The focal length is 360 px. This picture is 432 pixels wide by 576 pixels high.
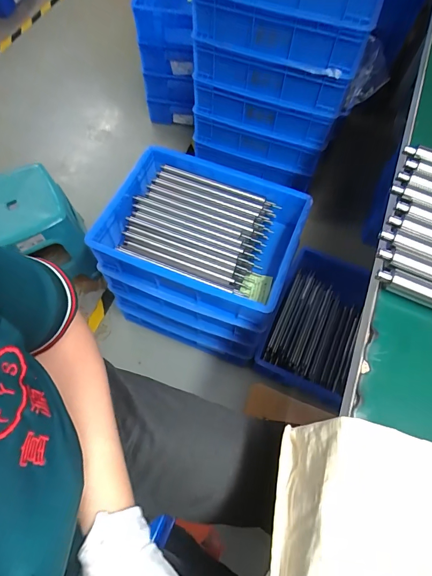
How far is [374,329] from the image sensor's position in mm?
295

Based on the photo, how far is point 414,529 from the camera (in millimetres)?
248

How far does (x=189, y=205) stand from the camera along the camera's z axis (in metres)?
0.795

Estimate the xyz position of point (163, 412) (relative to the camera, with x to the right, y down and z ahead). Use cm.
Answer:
(-6.0, 14.3, 41.0)

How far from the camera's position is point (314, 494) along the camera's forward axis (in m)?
0.256

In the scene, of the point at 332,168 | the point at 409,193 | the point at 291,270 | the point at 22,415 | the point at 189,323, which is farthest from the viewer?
the point at 332,168

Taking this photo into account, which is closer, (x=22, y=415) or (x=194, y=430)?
(x=22, y=415)

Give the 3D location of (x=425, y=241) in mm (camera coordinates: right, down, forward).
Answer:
(190, -43, 325)

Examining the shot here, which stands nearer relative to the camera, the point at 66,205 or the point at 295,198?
the point at 295,198

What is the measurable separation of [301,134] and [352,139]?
399mm

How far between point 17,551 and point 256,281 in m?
0.667

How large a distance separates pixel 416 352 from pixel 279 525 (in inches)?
6.97

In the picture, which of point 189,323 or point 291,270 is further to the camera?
point 291,270

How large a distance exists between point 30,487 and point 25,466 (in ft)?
0.039

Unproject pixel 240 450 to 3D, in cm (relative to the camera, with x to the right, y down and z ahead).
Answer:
(2.8, 18.7, 41.3)

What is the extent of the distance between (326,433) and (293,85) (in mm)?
838

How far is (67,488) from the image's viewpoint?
0.219 m

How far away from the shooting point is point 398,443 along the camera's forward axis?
259 mm

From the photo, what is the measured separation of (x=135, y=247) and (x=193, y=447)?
0.474m

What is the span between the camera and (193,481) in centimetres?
38.8

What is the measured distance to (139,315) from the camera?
3.232 ft

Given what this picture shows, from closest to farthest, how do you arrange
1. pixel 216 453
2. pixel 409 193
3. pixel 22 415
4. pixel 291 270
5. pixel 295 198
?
pixel 22 415
pixel 409 193
pixel 216 453
pixel 295 198
pixel 291 270

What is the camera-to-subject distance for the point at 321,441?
28.0cm
